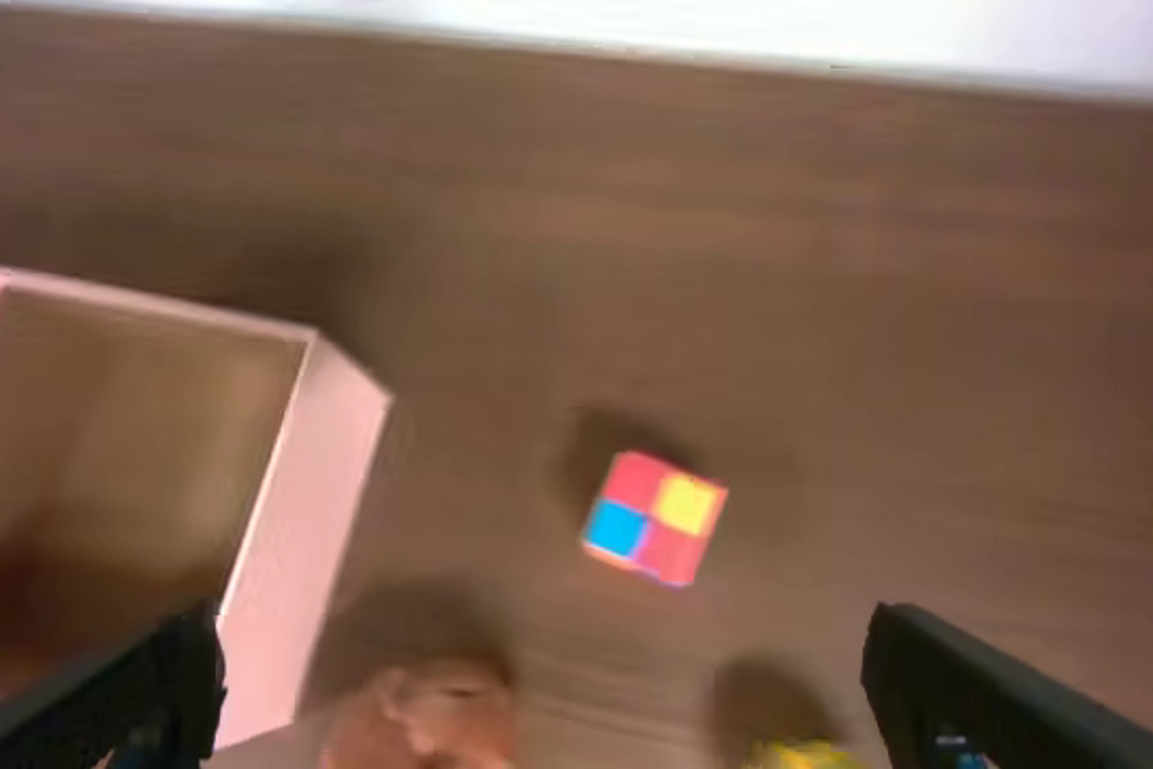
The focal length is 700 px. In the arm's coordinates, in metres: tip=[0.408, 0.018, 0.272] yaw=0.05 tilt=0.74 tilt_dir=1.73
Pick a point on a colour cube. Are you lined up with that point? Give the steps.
Colour cube: at (654, 513)
Going straight down, the gripper lands at: (602, 614)
Offset right in the picture ~ 0.026 m
Offset up in the picture ~ 0.046 m
Picture right, in the arm's axes = (cos(yaw), sin(yaw)) = (cos(0.05), sin(0.05)) = (0.999, 0.050)
Picture up, in the arm's axes = (-sin(yaw), cos(yaw)) = (-0.050, 0.999)
Move = offset right * picture right + offset up * picture up = 0.026 * (0.999, 0.050) + 0.046 * (-0.050, 0.999) = (0.024, 0.047) m
Goal = tip + move = (0.408, 0.018) + (0.024, 0.047) = (0.432, 0.065) m
Length of the move = sqrt(0.024**2 + 0.047**2) = 0.053 m
Lined up (within 0.02 m)? 0.053 >= 0.02, so no
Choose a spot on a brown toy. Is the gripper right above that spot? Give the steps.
Brown toy: at (425, 718)
Going straight down, the gripper lands at: (602, 614)
Offset right in the picture ~ -0.074 m
Offset up in the picture ~ -0.042 m
Picture right, in the arm's axes = (cos(yaw), sin(yaw)) = (cos(0.05), sin(0.05)) = (0.999, 0.050)
Picture up, in the arm's axes = (-sin(yaw), cos(yaw)) = (-0.050, 0.999)
Move = offset right * picture right + offset up * picture up = -0.074 * (0.999, 0.050) + (-0.042) * (-0.050, 0.999) = (-0.072, -0.046) m
Goal = tip + move = (0.408, 0.018) + (-0.072, -0.046) = (0.336, -0.028) m
Length of the move = sqrt((-0.072)**2 + (-0.046)**2) = 0.085 m
Lined up (within 0.02 m)? 0.085 >= 0.02, so no
